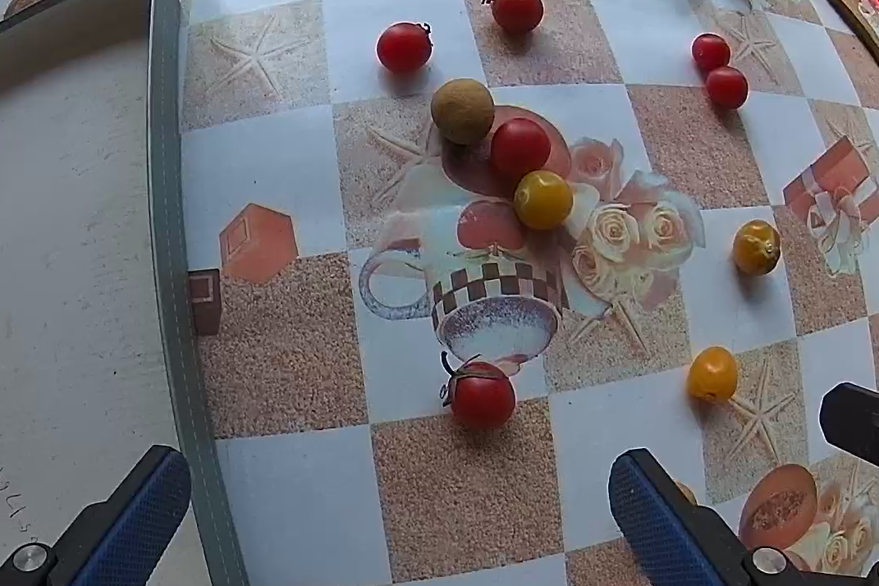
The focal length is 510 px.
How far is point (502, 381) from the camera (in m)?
0.163
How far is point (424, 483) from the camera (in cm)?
17.4
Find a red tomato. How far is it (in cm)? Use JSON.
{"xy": [403, 49], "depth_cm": 18.4}
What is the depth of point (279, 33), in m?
0.203
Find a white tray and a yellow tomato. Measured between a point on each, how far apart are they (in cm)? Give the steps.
White tray: pixel (25, 353), depth ≈ 17.5 cm
Yellow tomato: pixel (545, 197), depth ≈ 17.2 cm
Difference across the image ≈ 22.1 cm
Depth difference = 17.5 − 17.2 = 0.3 cm
Total distance = √(difference across the image² + depth difference²) = √(22.1² + 0.3²) = 22.1 cm
